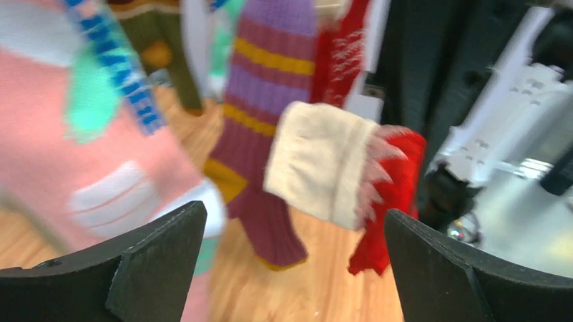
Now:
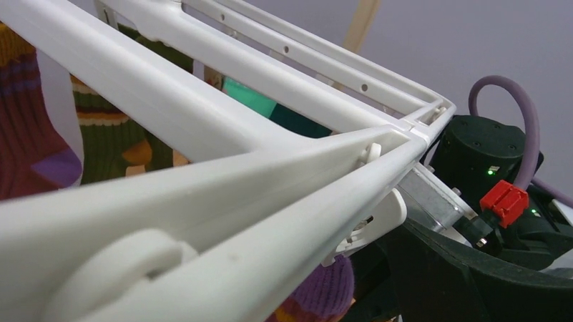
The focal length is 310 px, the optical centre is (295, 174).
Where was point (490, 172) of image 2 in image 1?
out of view
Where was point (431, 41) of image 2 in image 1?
out of view
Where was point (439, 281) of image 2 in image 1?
on the gripper
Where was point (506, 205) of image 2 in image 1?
out of view
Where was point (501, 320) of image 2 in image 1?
on the gripper
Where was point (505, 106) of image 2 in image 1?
out of view
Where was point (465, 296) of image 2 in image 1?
on the gripper
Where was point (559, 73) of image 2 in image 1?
out of view
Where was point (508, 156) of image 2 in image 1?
out of view
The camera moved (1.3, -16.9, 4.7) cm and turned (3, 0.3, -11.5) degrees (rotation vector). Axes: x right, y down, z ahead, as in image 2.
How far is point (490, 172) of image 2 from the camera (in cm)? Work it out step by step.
Match in image 1: out of view, so can't triangulate
Depth ≈ 22.3 cm
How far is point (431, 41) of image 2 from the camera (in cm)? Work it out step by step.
Match in image 1: out of view, so can't triangulate
Depth ≈ 55.7 cm
